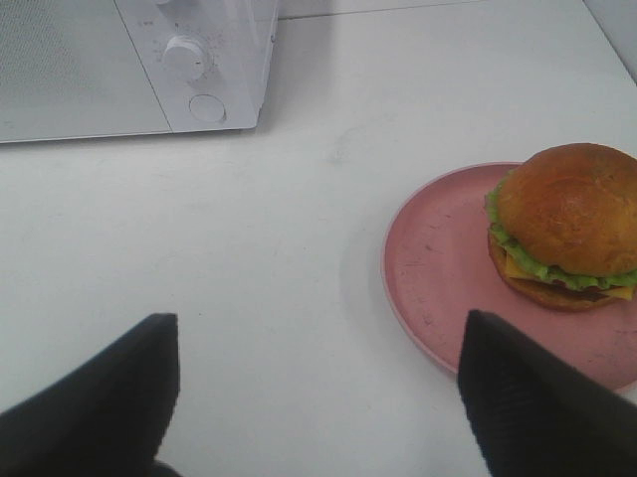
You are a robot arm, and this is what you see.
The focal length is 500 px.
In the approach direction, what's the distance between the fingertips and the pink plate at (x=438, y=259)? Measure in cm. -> 26.5 centimeters from the fingertips.
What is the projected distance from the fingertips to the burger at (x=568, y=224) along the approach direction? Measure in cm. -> Estimated 18.3 centimeters.
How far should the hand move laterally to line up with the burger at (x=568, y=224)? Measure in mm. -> About 158 millimeters to the right, I think.
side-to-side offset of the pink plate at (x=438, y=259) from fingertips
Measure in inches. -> Just about 4.1 inches to the right.
